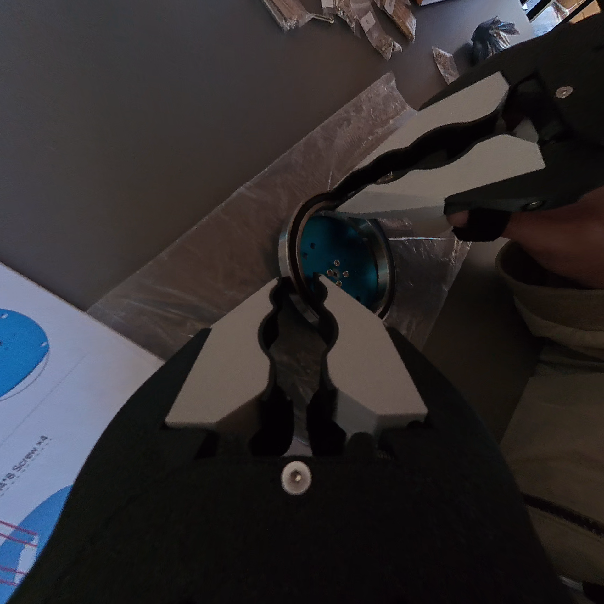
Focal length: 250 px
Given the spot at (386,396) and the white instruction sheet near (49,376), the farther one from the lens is the white instruction sheet near (49,376).
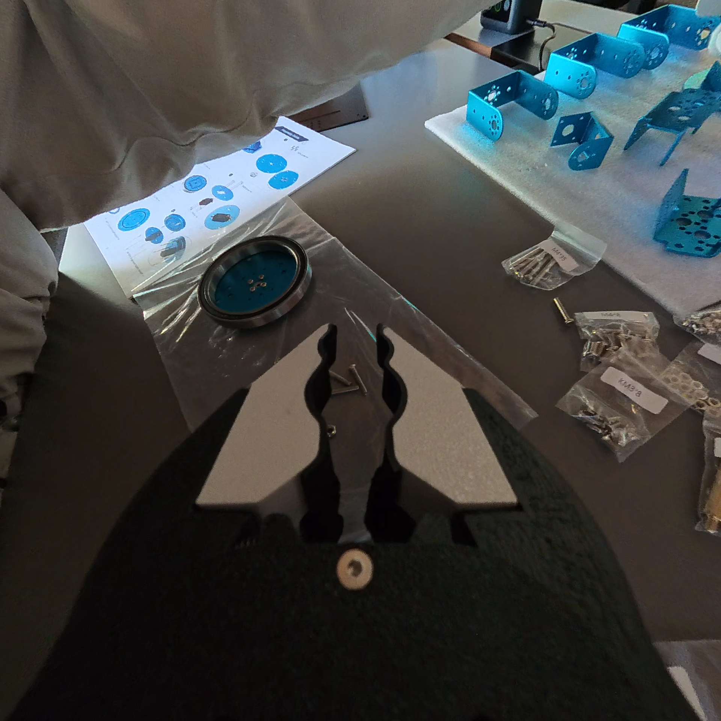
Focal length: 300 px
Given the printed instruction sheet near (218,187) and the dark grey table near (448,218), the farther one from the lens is the printed instruction sheet.
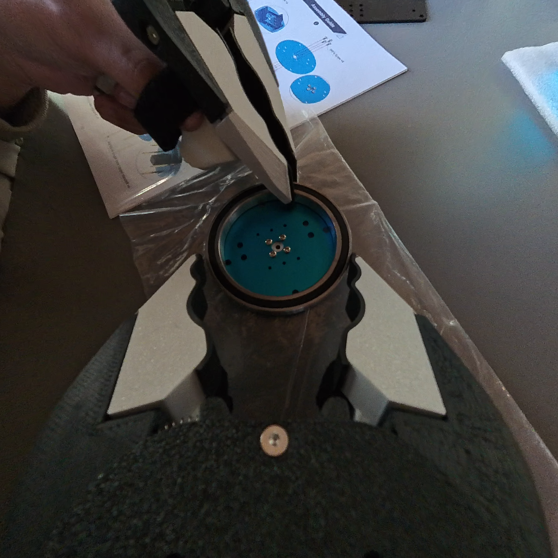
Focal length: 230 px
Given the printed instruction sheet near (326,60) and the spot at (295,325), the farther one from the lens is the printed instruction sheet near (326,60).
